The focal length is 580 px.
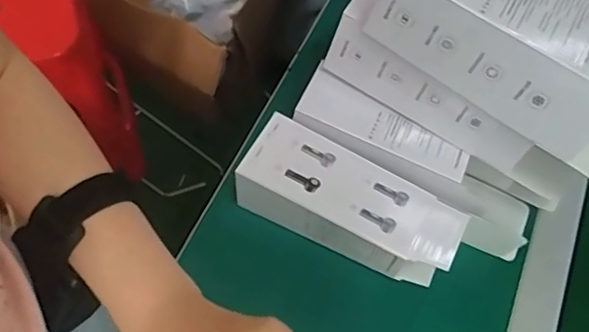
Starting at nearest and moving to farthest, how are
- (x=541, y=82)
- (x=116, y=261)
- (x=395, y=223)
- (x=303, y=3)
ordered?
(x=116, y=261) < (x=541, y=82) < (x=395, y=223) < (x=303, y=3)

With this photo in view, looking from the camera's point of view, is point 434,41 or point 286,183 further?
point 286,183

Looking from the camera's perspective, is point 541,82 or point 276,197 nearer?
point 541,82

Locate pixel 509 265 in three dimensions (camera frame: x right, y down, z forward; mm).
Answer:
(206, 95, 552)

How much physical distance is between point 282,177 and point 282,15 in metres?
0.985

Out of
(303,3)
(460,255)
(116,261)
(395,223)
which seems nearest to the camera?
(116,261)

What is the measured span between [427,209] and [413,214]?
14mm

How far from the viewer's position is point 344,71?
53.2cm

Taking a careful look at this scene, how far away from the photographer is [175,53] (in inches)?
48.57

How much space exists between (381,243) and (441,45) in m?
0.163

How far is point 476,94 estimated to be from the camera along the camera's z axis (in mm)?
459

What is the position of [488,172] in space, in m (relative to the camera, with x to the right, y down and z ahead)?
(0.196, 0.007, 0.580)

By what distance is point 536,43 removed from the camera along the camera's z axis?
414 mm

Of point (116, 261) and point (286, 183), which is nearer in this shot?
point (116, 261)

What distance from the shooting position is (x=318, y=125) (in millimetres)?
523

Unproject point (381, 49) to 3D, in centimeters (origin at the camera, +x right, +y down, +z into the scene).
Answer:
(7.4, -9.9, 49.0)

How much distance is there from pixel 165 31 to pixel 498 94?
91.0 centimetres

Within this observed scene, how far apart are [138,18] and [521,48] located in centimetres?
96.4

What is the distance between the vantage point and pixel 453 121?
0.510 metres

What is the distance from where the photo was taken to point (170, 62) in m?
1.247

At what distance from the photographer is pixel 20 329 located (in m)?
0.300

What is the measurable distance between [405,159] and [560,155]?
12.8 centimetres

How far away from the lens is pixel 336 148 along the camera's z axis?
1.681ft
